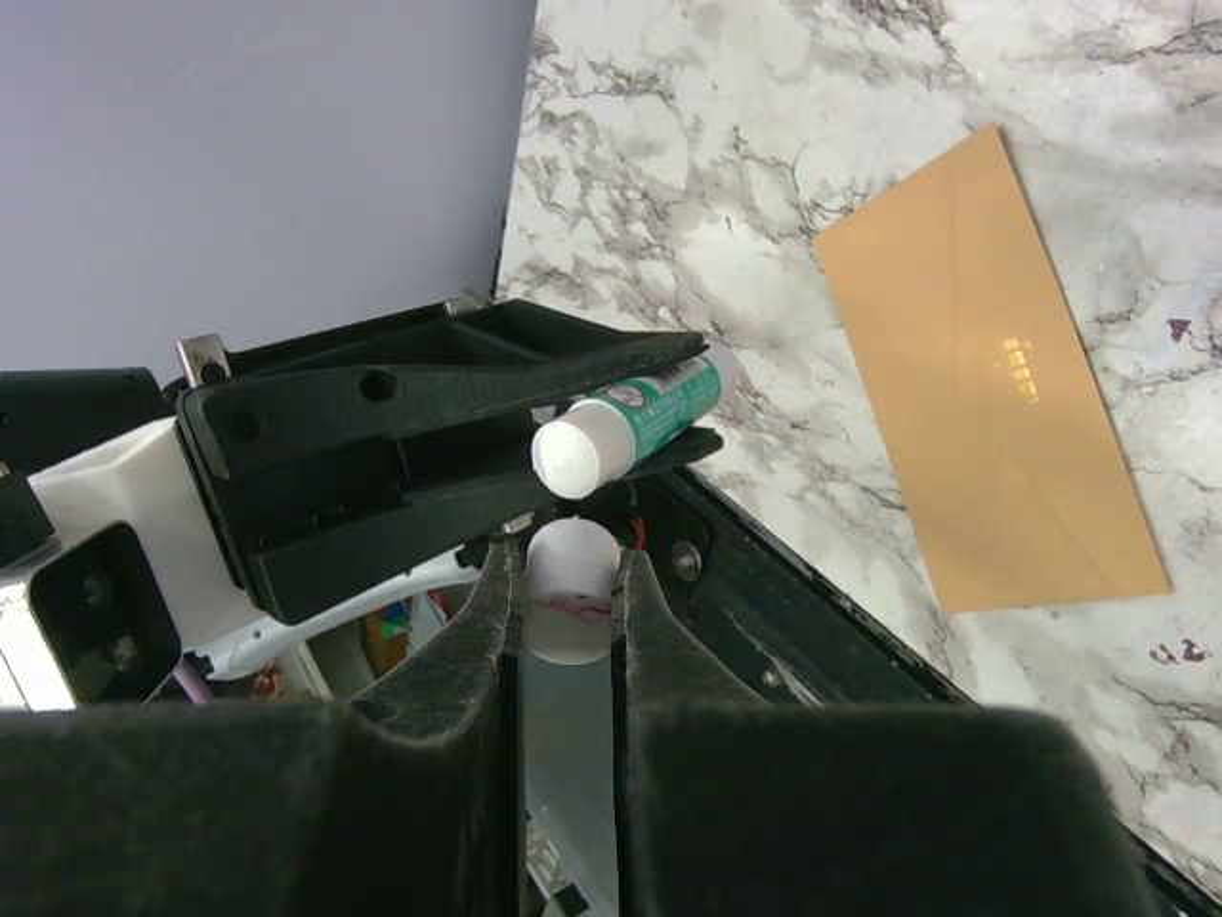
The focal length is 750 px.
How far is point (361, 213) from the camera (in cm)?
65.4
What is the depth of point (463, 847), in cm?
5.8
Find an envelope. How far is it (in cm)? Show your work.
Position in the image: (1020, 497)
Opposite edges: (905, 180), (1057, 602)
Apparent size = sqrt((1057 - 905)^2 + (602 - 180)^2) = 449 px
True size: about 22.0 cm
Depth = focal length * true size / apparent size = 750 * 22.0 / 449 = 36.7 cm
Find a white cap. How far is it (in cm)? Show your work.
Position in the image: (583, 449)
Opposite edges: (538, 476), (627, 423)
Apparent size = sqrt((627 - 538)^2 + (476 - 423)^2) = 104 px
True size: about 2.3 cm
Depth = focal length * true size / apparent size = 750 * 2.3 / 104 = 16.6 cm
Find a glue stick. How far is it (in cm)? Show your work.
Position in the image: (625, 421)
Opposite edges: (615, 385), (658, 448)
Apparent size = sqrt((658 - 615)^2 + (448 - 385)^2) = 76 px
True size: about 1.8 cm
Depth = focal length * true size / apparent size = 750 * 1.8 / 76 = 17.8 cm
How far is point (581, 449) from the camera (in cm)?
16.1
